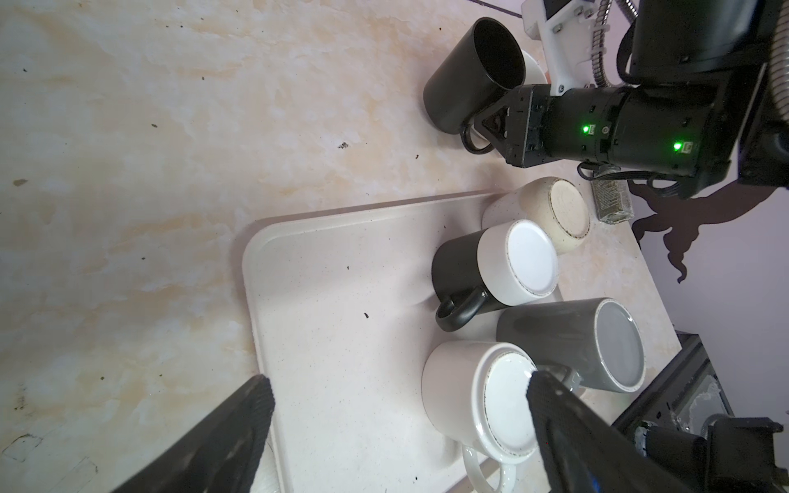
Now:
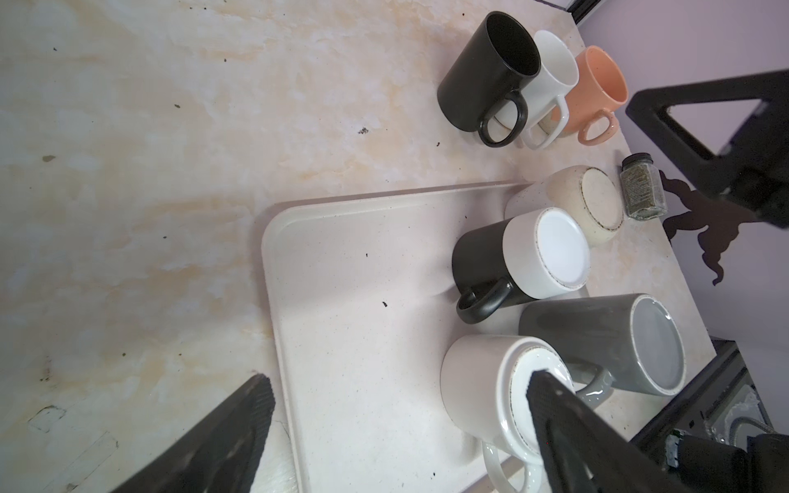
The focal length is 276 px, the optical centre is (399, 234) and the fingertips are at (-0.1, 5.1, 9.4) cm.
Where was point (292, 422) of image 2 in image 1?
[275, 437]
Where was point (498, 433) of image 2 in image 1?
[476, 436]
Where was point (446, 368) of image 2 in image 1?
[426, 375]
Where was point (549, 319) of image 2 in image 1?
[525, 323]
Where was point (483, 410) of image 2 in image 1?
[461, 414]
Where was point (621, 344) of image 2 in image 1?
[587, 346]
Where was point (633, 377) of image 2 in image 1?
[599, 376]
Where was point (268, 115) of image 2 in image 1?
[247, 132]
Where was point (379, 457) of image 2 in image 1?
[362, 465]
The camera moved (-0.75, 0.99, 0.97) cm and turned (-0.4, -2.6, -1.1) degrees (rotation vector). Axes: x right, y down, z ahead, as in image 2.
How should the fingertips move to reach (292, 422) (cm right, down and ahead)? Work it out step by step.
In image 1: (275, 437)
Lens distortion: small
Without the rotation = (275, 437) rotated by (0.4, 2.6, 1.1) degrees = (287, 428)
Parallax in y = 428 - 422 = 6 px, too small to triangulate
Depth: about 20.4 cm
Right of the camera: about -7.9 cm
Down from the camera: about 13.1 cm
From the fingertips = (right, down, depth) - fingertips = (-7.9, 13.1, 20.4) - (-0.1, 5.1, 9.4) = (-7.8, 8.0, 11.0) cm
Would the fingertips close on that exact spot? no
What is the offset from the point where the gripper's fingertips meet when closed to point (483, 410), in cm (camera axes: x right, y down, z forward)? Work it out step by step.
In image 1: (461, 414)
Lens distortion: small
Without the rotation = (461, 414) rotated by (0.4, 2.6, 1.1) degrees = (470, 415)
Parallax in x = 470 - 483 = -13 px
Pixels from centre = 470 - 399 = 71 px
Depth = (focal length * move right - pixels from centre * move ahead) / parallax = (276 * (-0.75) - 71 * 0.97) / (-13) = (-207 - 68.87) / (-13) = -275.87 / (-13) = 21.2 cm
Right of the camera: about 6.5 cm
Down from the camera: about 12.7 cm
From the fingertips = (right, down, depth) - fingertips = (6.5, 12.7, 21.2) - (-0.1, 5.1, 9.4) = (6.6, 7.6, 11.8) cm
Would the fingertips close on that exact spot? no
